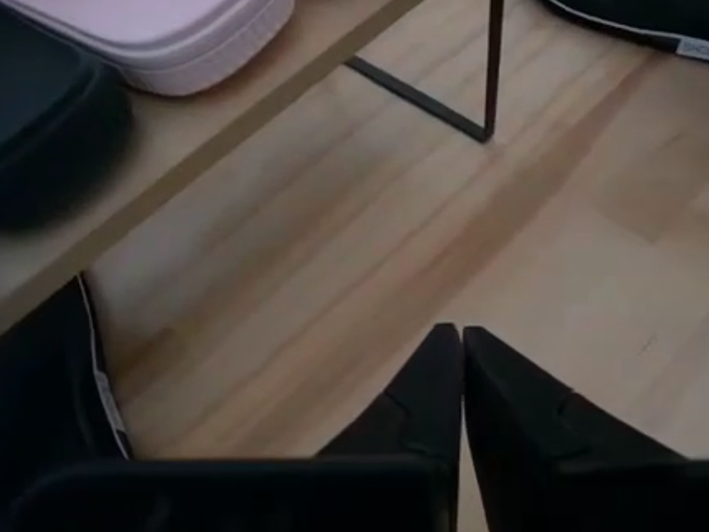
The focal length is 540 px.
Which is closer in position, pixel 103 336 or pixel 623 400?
pixel 623 400

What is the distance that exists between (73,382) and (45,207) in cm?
14.0

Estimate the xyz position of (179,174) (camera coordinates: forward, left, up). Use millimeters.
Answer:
(214, 67, 35)

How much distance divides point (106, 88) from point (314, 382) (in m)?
0.179

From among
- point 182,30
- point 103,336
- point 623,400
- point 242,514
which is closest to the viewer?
point 242,514

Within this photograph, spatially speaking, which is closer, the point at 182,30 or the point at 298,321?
the point at 182,30

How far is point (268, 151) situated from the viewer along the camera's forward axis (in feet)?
1.327

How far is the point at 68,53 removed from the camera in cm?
20.5

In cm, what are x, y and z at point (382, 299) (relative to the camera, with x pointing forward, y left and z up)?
(32.3, -1.8, -2.0)

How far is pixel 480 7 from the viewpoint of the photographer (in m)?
0.444

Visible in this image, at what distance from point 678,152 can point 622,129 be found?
0.130 ft

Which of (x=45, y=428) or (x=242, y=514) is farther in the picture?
(x=45, y=428)

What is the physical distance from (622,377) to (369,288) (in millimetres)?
151

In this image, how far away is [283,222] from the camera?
36.8 centimetres

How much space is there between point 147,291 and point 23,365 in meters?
0.078

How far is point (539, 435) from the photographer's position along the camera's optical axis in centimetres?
6.1

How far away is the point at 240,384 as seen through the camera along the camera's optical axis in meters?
0.316

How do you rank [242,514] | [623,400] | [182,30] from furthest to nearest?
[623,400] > [182,30] > [242,514]

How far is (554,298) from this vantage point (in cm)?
29.8

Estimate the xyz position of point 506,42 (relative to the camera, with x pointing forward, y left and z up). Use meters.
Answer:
(0.415, -0.122, 0.179)

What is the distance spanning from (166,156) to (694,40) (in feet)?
1.205

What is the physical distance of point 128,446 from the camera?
0.303m

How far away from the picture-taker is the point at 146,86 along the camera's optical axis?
0.218m
